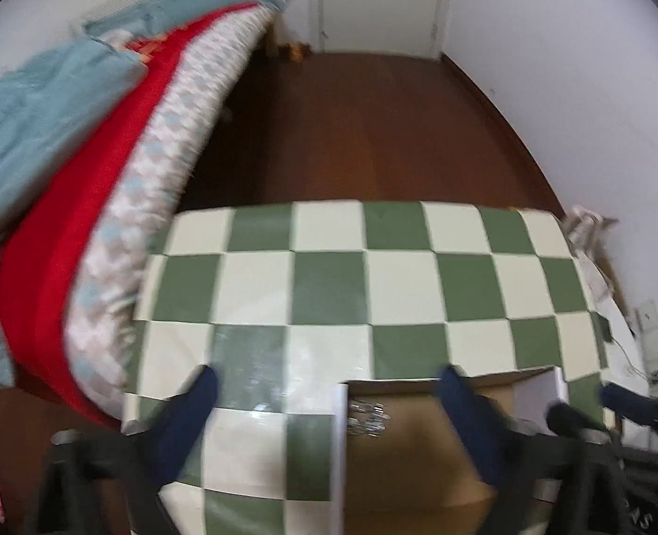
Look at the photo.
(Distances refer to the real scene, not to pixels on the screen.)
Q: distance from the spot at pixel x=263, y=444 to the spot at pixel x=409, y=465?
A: Roughly 12 cm in a straight line.
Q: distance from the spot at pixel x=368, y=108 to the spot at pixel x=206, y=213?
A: Roughly 112 cm in a straight line.
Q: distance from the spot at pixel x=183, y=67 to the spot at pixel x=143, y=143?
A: Roughly 32 cm in a straight line.
